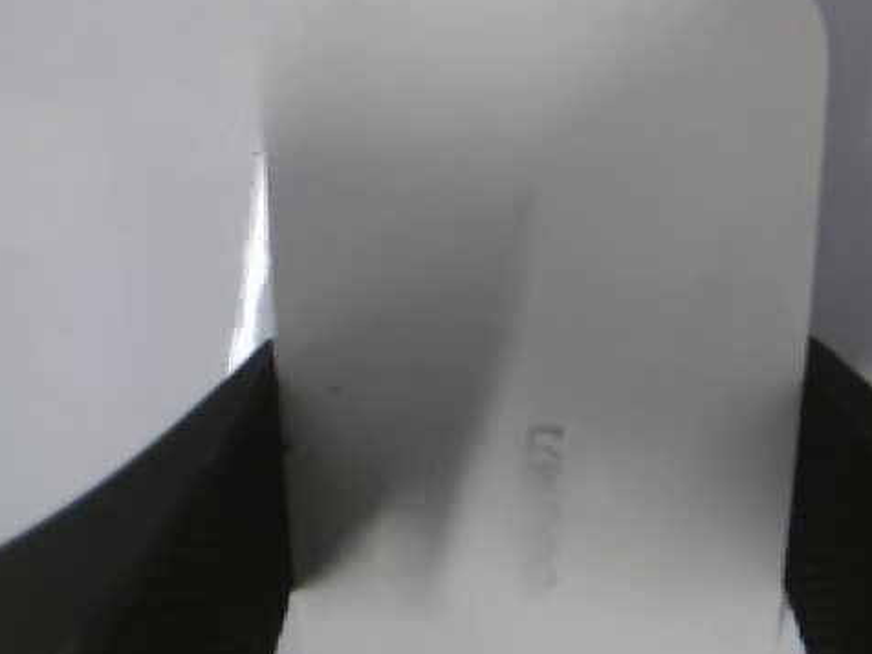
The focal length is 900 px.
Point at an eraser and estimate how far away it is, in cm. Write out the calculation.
Location: (543, 277)
Edges: (275, 300), (808, 300)
Apparent size = 808 - 275 = 533 px
Actual size ≈ 5.8 cm
Depth = focal length · actual size / apparent size = 900 · 5.8 / 533 = 9.8 cm
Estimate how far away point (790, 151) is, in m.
0.09
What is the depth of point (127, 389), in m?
0.18
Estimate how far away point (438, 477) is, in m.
0.10
